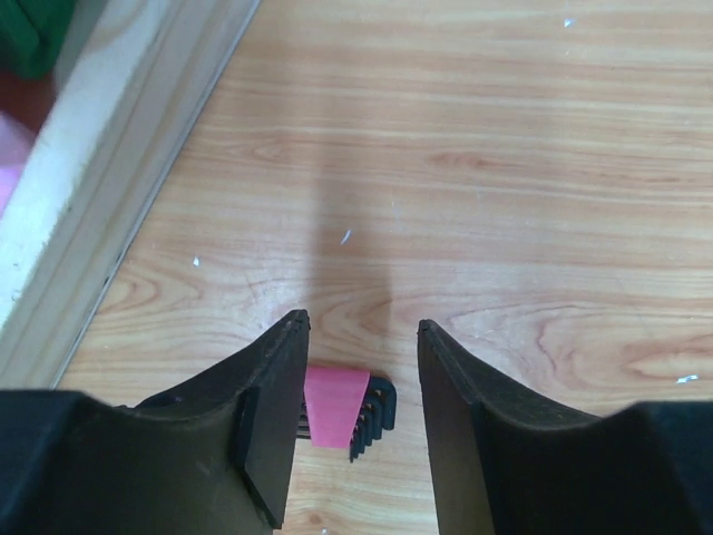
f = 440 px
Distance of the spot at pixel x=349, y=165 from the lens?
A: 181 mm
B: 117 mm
A
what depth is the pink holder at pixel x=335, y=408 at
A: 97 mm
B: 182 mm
B
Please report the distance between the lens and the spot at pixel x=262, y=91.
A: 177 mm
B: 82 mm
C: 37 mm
A
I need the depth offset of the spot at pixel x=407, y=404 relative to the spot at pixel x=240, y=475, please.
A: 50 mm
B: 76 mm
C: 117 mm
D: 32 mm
C
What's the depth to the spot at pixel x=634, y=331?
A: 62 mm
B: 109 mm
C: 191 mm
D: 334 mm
C
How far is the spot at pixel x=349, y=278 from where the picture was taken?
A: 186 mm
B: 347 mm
A
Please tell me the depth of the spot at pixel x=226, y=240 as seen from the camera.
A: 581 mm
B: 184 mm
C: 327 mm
B
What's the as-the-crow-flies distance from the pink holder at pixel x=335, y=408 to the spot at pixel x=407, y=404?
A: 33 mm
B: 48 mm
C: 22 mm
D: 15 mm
A
